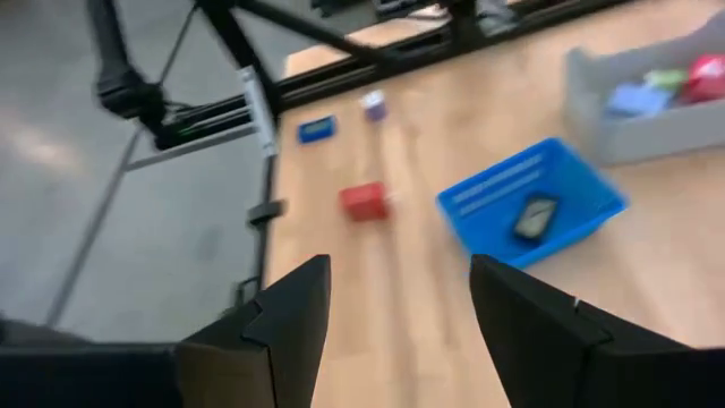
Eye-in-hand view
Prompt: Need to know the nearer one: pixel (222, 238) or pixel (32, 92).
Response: pixel (222, 238)

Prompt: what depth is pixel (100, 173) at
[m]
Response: 2.32 m

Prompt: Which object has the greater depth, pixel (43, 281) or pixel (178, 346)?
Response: pixel (43, 281)

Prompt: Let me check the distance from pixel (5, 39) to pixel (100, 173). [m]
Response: 3.79 m

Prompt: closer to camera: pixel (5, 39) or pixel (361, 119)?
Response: pixel (361, 119)

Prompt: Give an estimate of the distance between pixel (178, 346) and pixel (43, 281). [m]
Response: 2.55 m

